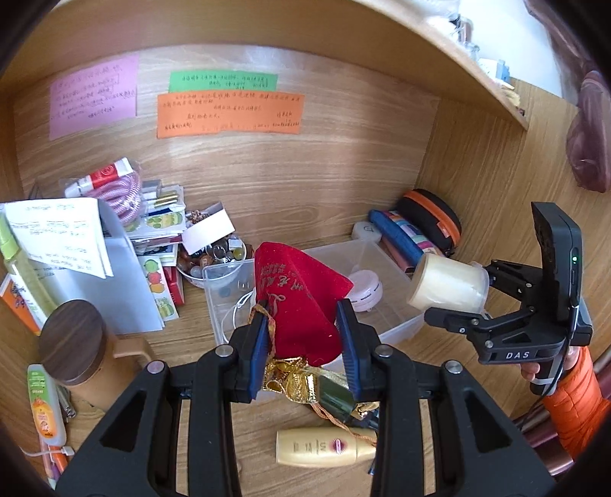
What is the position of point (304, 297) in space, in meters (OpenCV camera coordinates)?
(0.000, 0.024, 0.111)

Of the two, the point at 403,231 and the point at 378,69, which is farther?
the point at 403,231

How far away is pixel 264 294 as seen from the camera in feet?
0.404

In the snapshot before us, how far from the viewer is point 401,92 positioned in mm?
345

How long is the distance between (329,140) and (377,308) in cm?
28.5

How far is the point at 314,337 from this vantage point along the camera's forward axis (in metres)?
0.105

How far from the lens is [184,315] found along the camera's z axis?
0.287m

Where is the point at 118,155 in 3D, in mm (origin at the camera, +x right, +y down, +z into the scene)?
(-250, -123, 222)

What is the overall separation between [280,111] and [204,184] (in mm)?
153

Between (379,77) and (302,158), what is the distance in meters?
0.205

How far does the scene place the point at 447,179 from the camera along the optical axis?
42.1 cm

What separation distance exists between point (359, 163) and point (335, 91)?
148 mm

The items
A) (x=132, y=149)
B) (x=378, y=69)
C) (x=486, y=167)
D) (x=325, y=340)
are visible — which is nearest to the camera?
(x=325, y=340)

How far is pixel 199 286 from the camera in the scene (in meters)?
0.303

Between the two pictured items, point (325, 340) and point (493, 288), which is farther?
point (493, 288)

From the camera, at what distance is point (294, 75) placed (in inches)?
10.45

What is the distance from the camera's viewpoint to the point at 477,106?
0.296 meters
